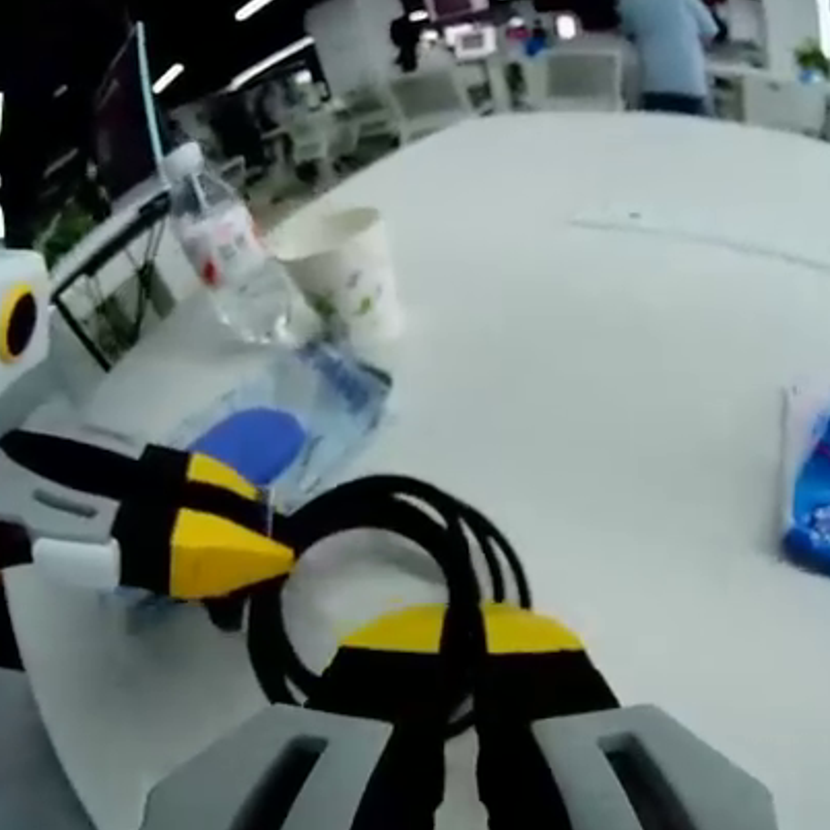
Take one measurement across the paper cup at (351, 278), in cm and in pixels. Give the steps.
Actual size ≈ 5.5 cm
Edges: (304, 291), (391, 269)
Size in the image = √((391 - 304)² + (291 - 269)²) = 90 px
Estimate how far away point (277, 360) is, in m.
0.314
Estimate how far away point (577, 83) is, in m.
1.785
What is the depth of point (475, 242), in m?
0.368
